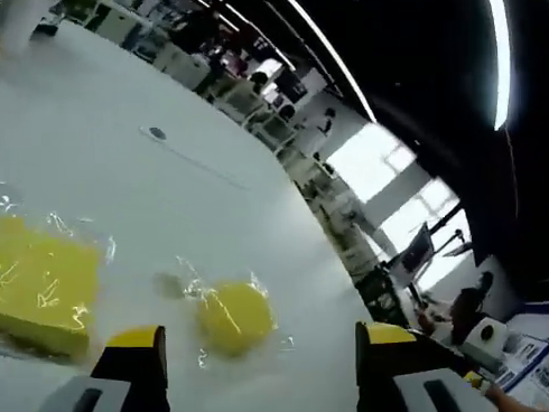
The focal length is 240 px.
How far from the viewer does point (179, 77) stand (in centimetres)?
244.2

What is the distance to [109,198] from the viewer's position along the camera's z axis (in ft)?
0.742

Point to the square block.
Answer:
[38,284]

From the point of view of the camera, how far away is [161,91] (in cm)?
62.2

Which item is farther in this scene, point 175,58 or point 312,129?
point 312,129

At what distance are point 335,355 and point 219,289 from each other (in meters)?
0.291

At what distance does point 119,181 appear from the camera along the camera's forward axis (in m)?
0.256

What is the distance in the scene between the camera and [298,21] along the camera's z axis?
4037mm

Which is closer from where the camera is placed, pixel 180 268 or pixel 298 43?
pixel 180 268

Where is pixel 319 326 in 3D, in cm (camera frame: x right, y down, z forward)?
(8.7, 22.2, 39.6)

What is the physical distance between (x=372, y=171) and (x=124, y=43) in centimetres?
529.8

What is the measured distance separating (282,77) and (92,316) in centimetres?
382.0

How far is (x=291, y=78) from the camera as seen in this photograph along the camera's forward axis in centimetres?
337.6

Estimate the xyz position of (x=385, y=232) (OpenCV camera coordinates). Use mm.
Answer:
(2335, 525, 4560)

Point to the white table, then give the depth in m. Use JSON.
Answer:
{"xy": [133, 200], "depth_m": 0.258}

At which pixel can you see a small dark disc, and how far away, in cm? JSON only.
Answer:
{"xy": [158, 133], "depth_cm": 42.3}

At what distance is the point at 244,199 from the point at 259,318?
332 mm

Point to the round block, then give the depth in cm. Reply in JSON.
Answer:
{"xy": [234, 316], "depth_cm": 21.1}

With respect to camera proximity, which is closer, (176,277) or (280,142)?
(176,277)

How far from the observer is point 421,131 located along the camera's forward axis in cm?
381.9

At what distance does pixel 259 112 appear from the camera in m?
2.935
